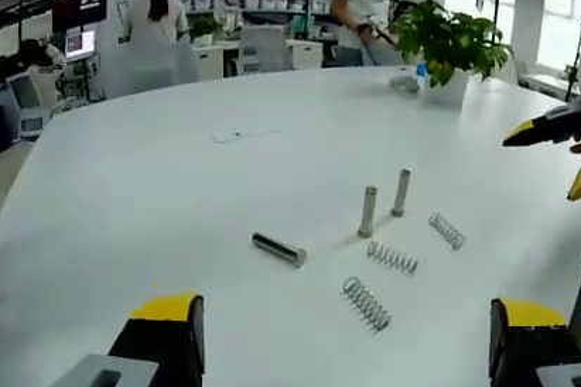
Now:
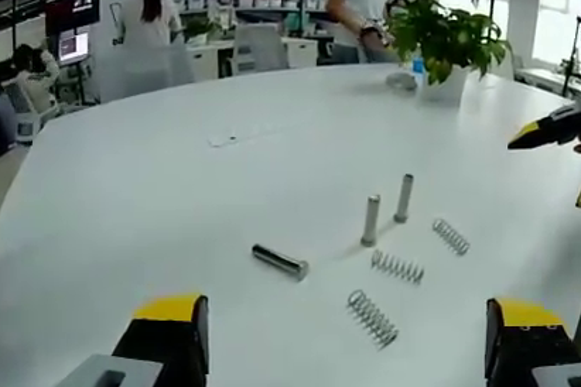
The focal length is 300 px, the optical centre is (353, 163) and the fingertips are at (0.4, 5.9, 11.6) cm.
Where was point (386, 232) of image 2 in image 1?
[383, 225]
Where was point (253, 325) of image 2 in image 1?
[251, 310]
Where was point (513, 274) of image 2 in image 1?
[509, 271]
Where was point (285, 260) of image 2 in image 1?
[284, 248]
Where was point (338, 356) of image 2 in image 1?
[332, 340]
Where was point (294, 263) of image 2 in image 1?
[293, 251]
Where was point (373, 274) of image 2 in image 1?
[369, 264]
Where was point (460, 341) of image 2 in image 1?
[457, 334]
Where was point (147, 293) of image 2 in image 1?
[149, 282]
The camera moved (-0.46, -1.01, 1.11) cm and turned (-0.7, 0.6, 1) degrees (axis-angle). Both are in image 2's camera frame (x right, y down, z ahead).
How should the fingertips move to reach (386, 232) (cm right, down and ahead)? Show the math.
Same point in image 1: (383, 225)
Lens distortion: small
With the camera's turn undone = (383, 225) rotated by (0.7, -0.6, -1) degrees = (381, 221)
Shift in y = 221 - 232 = -11 px
Pixels from centre = 221 - 163 = 58 px
Depth = (focal length × move down - pixels from centre × move ahead) / shift = (300 × (-1.01) - 58 × 1.11) / (-11) = (-303 - 64.38) / (-11) = -367.38 / (-11) = 33.4 cm
Right of the camera ≈ 3.8 cm
Down from the camera ≈ 7.9 cm
Offset = (right, down, depth) - fingertips = (3.8, 7.9, 33.4) - (0.4, 5.9, 11.6) = (3.4, 2.0, 21.8) cm
Between the fingers? no
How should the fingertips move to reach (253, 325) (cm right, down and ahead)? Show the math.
Same point in image 1: (251, 310)
Lens distortion: too large to triangulate
Depth by eye ≈ 20.6 cm
Right of the camera ≈ -8.0 cm
Down from the camera ≈ 13.1 cm
Offset = (right, down, depth) - fingertips = (-8.0, 13.1, 20.6) - (0.4, 5.9, 11.6) = (-8.4, 7.2, 9.0) cm
Between the fingers? no
